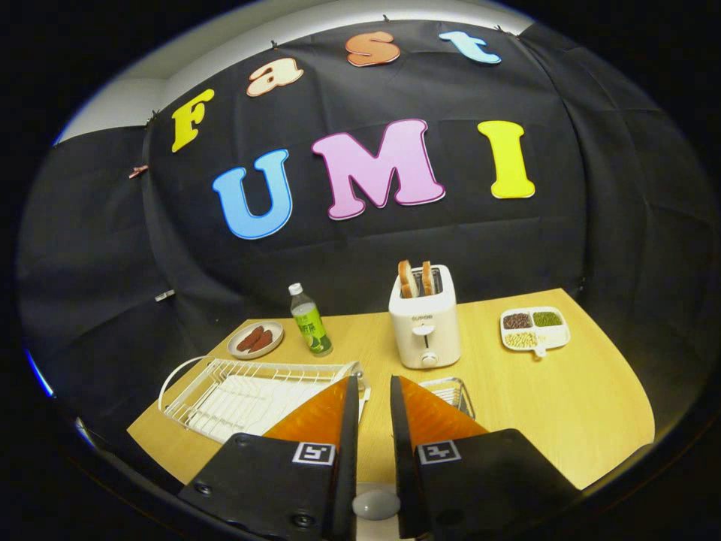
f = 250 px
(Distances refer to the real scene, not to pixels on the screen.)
### How far from the point at <317, 427> is the point at <378, 415>? No need to be exact.
About 0.35 m

### depth from camera for the point at <261, 336>
No need to be exact.
About 0.71 m

### What's the camera's distance to the point at <317, 427>? No need to be exact.
About 0.08 m

### From where this photo was taken, how far away is the point at <367, 190>? No need to be exact.
About 0.69 m

